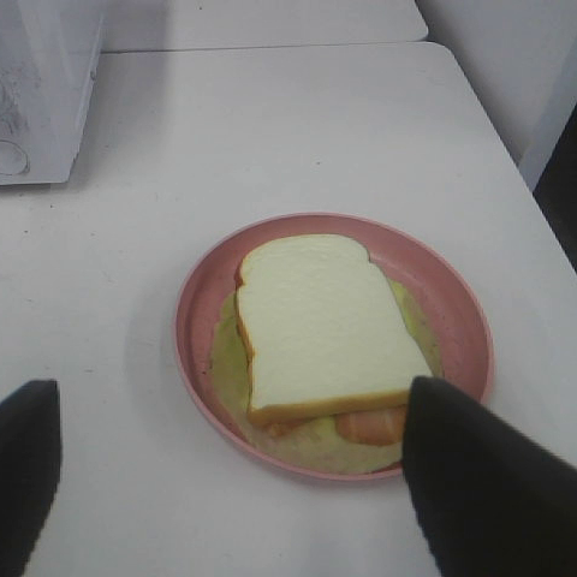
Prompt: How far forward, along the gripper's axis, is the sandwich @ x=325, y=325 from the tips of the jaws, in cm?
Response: That'd be 23.5 cm.

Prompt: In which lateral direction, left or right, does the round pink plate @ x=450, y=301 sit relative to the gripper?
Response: I'm going with right.

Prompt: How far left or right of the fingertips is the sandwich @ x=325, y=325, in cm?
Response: 6.3 cm right to line up with the sandwich @ x=325, y=325.

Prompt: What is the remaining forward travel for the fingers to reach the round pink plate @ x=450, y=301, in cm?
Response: 28.9 cm more.

